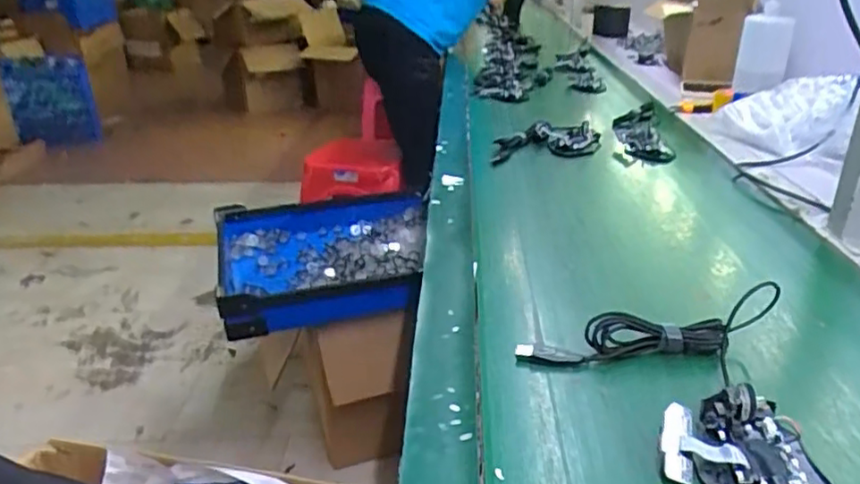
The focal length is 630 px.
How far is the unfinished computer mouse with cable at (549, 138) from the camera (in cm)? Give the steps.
Opposite edges: (496, 146), (601, 134)
Real size ≈ 16.8 cm
Size in the image = √((601 − 496)² + (146 − 134)²) = 106 px
Distance = focal length × real size / size in the image = 630 × 16.8 / 106 = 99.8 cm
